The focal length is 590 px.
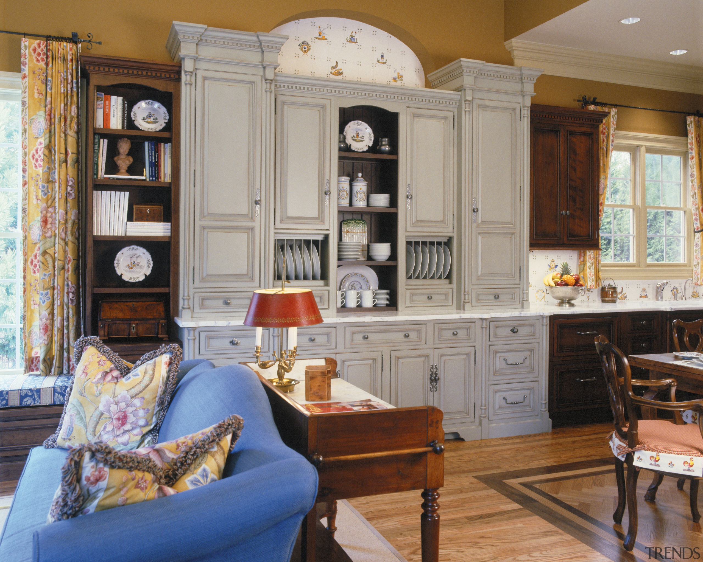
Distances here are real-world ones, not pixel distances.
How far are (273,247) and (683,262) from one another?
4.41 m

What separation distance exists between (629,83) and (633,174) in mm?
863

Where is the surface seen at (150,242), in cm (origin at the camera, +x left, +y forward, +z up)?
(139, 405, 27)

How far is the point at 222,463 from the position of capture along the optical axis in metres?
1.46

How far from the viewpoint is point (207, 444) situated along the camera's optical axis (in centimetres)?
144

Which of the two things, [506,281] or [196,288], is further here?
[506,281]

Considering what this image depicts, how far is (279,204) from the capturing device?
3955mm

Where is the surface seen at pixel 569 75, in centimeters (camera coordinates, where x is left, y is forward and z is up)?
(-197, 529, 186)

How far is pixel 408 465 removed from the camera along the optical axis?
1.96 metres

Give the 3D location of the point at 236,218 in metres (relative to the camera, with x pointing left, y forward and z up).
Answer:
(0.74, 3.79, 0.41)

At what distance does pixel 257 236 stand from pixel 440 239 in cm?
143

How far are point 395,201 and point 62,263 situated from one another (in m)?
2.30

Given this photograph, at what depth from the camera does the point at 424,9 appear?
4766 mm

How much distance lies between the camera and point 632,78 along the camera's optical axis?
5.56m

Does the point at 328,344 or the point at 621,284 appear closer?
the point at 328,344

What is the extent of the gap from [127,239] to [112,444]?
1739mm

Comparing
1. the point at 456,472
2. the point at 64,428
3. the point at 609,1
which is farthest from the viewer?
the point at 609,1

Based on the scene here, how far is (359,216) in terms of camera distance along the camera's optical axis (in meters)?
4.54

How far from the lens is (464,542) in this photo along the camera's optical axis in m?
2.67

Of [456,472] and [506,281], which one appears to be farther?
[506,281]

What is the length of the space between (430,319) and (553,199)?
65.9 inches

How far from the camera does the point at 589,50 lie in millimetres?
5266

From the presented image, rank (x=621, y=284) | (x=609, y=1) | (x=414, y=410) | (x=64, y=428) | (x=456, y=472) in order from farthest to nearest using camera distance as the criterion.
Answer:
1. (x=621, y=284)
2. (x=609, y=1)
3. (x=456, y=472)
4. (x=64, y=428)
5. (x=414, y=410)
